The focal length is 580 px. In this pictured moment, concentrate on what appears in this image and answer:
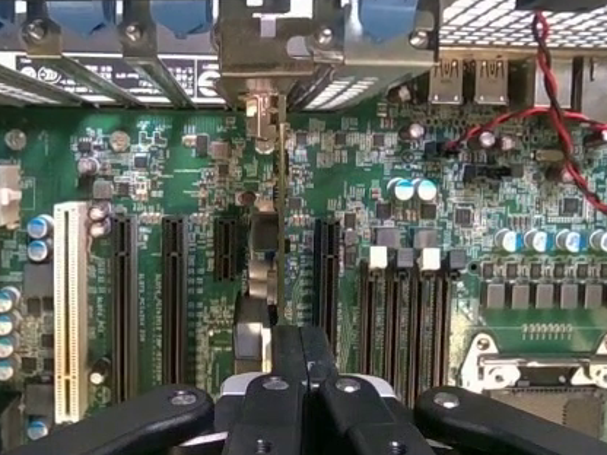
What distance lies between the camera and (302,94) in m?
0.176

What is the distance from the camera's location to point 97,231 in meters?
0.219

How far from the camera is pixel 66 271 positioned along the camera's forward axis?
0.216 metres

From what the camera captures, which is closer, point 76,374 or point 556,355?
point 76,374

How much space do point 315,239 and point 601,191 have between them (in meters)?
0.123

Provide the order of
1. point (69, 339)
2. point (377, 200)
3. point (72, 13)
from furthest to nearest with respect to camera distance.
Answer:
point (377, 200), point (69, 339), point (72, 13)

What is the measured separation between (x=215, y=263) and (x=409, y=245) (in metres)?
0.080

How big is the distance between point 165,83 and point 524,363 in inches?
7.23

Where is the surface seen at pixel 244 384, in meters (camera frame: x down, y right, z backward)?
(0.033, -0.013, -0.121)

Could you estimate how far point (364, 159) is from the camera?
23.7 centimetres

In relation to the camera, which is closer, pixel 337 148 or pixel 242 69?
pixel 242 69

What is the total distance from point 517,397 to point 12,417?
0.206 meters

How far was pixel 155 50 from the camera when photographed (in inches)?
4.69

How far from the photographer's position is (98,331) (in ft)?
0.754

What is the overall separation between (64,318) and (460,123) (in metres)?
0.177

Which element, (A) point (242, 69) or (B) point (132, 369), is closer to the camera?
(A) point (242, 69)

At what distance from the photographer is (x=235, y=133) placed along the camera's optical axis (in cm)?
23.1

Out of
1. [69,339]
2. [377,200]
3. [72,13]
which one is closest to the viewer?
[72,13]

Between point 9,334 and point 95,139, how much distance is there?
0.283 feet

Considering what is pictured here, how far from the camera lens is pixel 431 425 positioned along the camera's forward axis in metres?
0.109

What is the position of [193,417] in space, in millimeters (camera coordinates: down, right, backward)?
(34, -20, -103)

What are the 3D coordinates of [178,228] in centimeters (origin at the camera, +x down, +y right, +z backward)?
(0.0, -4.9, -22.4)

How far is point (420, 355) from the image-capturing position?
0.245 meters
